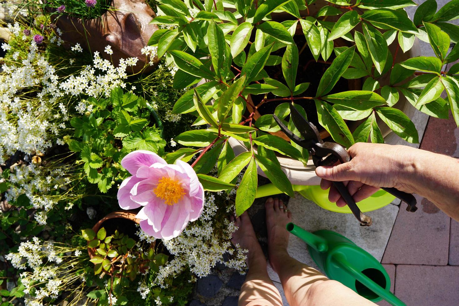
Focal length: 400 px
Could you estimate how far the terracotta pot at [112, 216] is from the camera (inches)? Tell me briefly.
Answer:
The depth of the terracotta pot at [112, 216] is 38.5 in.
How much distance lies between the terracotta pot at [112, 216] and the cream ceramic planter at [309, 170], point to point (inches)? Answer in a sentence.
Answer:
The cream ceramic planter at [309, 170] lies at a distance from the terracotta pot at [112, 216] of about 20.1 in.
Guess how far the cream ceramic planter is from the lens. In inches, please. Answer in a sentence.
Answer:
Looking through the camera, the cream ceramic planter is about 28.4 in away.
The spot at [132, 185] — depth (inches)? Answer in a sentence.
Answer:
From the lens, the spot at [132, 185] is about 23.8 in away.
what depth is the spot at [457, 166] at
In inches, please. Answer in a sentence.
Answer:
The spot at [457, 166] appears at a camera distance of 23.8 in.
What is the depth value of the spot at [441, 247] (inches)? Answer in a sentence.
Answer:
Looking through the camera, the spot at [441, 247] is about 42.7 in away.
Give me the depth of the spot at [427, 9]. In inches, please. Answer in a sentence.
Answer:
The spot at [427, 9] appears at a camera distance of 25.0 in.
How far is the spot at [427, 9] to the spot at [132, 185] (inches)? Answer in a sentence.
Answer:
The real-world distance between the spot at [427, 9] and the spot at [132, 185] is approximately 21.0 in.
